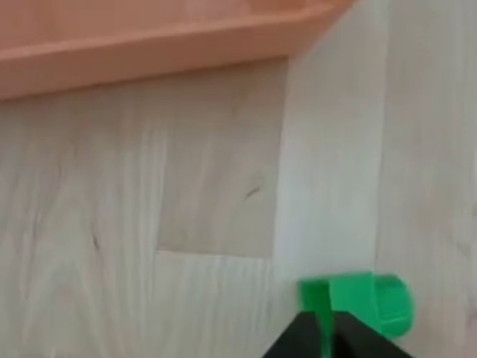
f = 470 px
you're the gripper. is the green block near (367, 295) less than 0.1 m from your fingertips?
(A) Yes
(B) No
(A) Yes

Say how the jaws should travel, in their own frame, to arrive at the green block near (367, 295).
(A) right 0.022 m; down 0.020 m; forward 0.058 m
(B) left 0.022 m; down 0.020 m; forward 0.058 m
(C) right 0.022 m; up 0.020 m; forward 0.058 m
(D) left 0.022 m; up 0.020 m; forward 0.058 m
(A) right 0.022 m; down 0.020 m; forward 0.058 m

